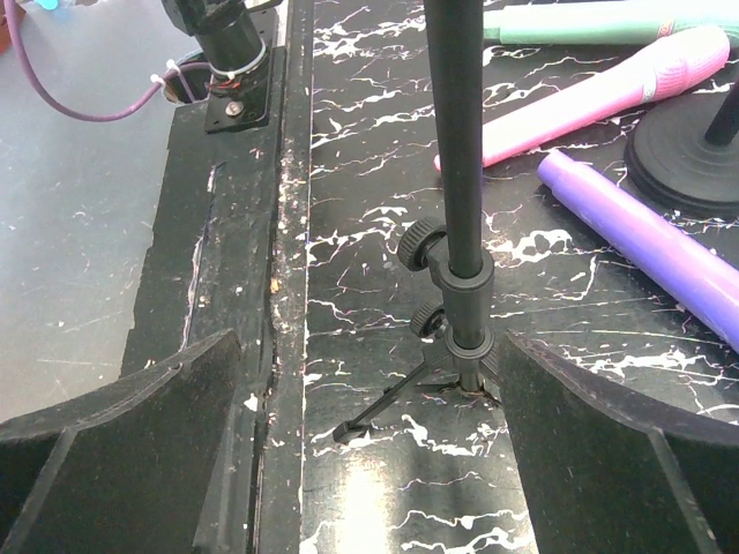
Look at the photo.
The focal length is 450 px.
Sideways, where's the tripod stand at (460, 331) compared to the fingertips? Round it.
Answer:
Around 0.04 m right.
